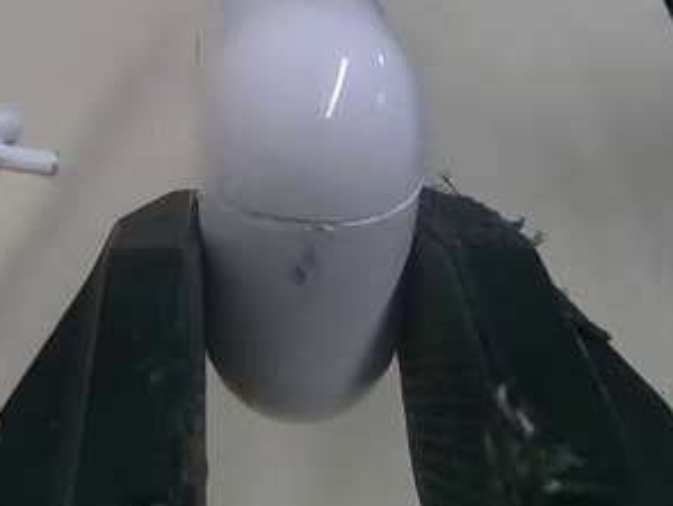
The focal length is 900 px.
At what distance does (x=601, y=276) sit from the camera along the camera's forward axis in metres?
0.295

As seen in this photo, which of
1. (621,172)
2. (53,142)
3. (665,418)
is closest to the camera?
(665,418)

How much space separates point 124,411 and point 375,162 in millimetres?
28

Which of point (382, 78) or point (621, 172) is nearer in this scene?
point (382, 78)

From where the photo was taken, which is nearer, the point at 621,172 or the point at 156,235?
the point at 156,235

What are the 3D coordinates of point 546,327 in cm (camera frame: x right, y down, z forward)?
(1.6, 0.5, 7.1)

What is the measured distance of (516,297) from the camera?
7.3cm

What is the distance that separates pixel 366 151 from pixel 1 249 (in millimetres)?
168

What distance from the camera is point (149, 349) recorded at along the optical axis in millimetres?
66

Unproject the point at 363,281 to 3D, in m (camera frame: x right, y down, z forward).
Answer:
(0.002, 0.002, 0.078)

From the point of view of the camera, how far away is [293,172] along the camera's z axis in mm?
73

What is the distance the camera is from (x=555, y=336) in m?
0.071

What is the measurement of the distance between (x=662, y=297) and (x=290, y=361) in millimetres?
242

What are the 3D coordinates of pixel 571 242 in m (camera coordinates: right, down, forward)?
(0.076, -0.004, 0.306)

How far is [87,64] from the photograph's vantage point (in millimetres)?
301

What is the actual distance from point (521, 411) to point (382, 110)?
0.085 feet

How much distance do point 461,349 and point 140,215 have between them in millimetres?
30

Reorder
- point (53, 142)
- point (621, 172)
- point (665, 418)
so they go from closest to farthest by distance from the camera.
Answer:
point (665, 418), point (53, 142), point (621, 172)

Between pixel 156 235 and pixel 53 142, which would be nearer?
pixel 156 235

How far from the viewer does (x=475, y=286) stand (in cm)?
7.3

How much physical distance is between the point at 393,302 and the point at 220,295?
15mm

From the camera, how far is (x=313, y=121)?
72 millimetres

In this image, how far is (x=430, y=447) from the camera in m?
0.079
